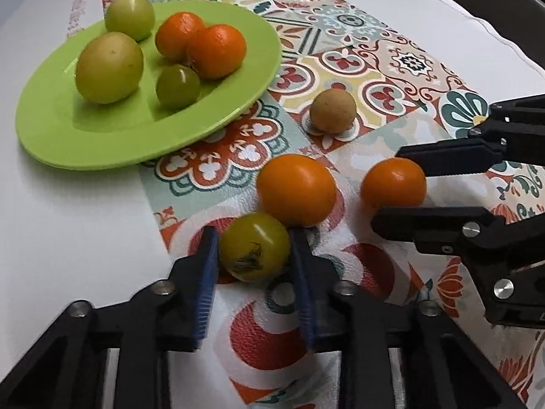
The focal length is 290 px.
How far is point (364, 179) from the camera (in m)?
0.13
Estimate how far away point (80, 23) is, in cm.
30.5
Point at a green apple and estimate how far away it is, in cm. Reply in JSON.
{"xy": [111, 63], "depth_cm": 15.5}
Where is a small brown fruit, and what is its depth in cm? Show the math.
Location: (335, 107)
Endpoints: (312, 102), (354, 119)
Span in pixels = √((354 - 312)² + (119 - 102)²) = 45 px
Actual span ≈ 2.6 cm
Depth = focal length × actual span / span in pixels = 290 × 2.6 / 45 = 16.8 cm
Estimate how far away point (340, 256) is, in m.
0.13
